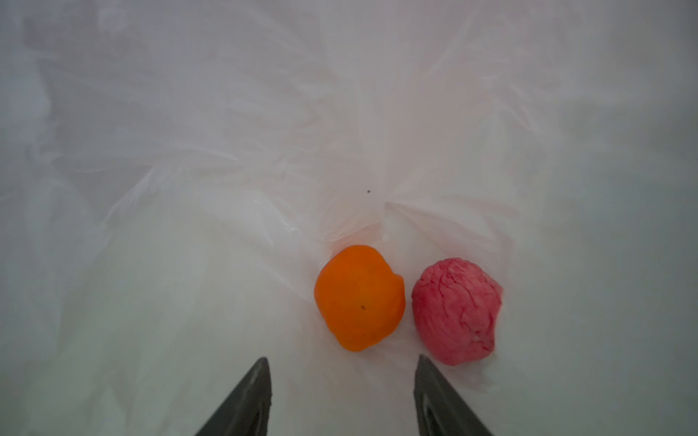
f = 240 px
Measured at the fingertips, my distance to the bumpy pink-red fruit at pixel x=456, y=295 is 11.7 cm.
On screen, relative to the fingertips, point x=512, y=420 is lower.
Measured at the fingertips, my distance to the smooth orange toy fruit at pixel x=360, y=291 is 8.8 cm.
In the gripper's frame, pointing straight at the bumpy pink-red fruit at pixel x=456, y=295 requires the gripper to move down.
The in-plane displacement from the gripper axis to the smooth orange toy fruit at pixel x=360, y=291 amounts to 1.5 cm to the right and 3.1 cm down.
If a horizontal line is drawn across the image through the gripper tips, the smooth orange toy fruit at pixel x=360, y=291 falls above it.
